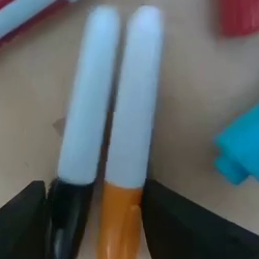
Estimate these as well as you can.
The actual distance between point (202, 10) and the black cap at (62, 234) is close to 3 in.
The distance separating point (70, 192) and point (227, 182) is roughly 2 in.
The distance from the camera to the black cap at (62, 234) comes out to 4 in.
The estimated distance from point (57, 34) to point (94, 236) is 3 in.
